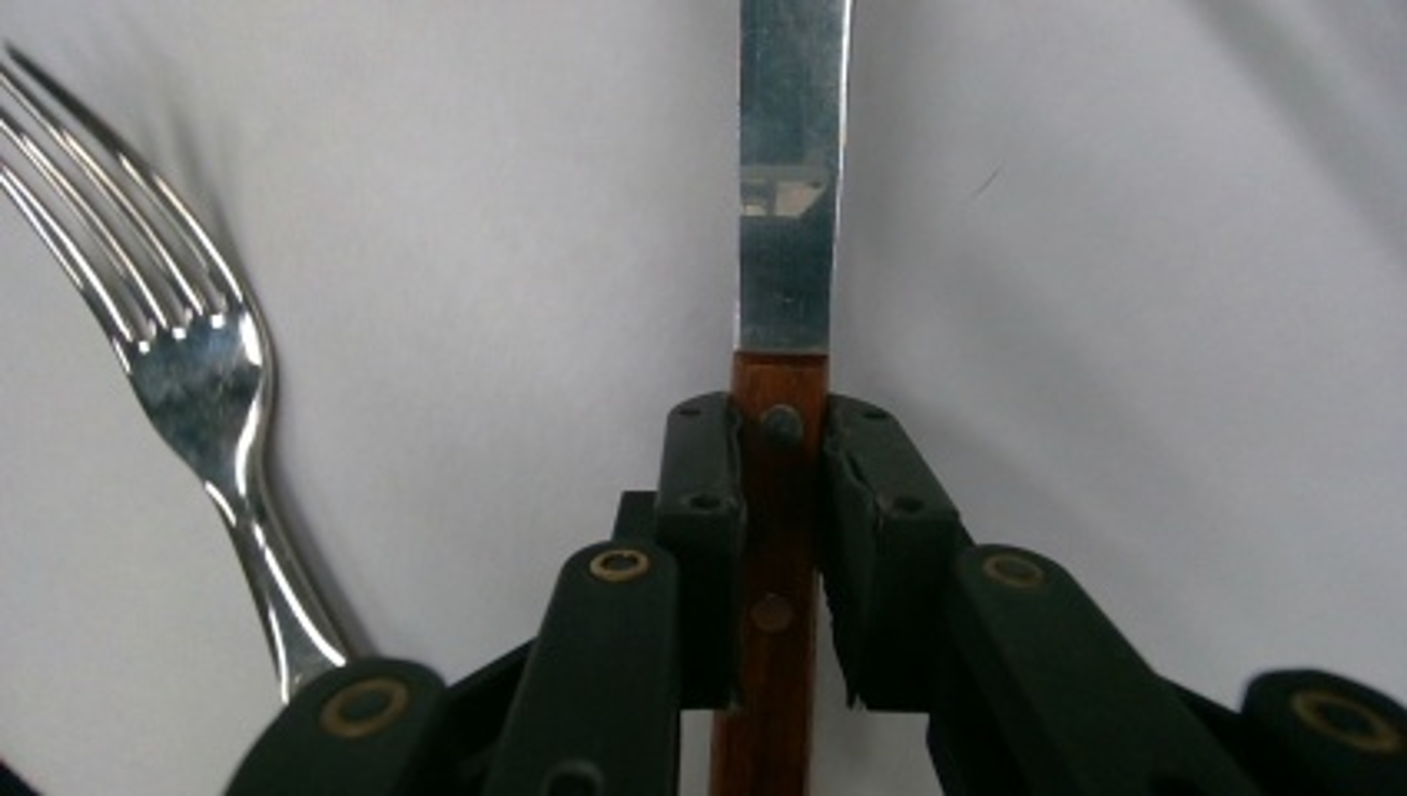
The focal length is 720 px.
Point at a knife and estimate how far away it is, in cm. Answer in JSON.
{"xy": [794, 58], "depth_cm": 8.3}
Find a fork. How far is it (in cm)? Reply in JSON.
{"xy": [157, 283], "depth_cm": 11.9}
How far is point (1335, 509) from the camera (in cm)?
12.2
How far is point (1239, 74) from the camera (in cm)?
11.9
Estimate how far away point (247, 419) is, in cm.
12.0
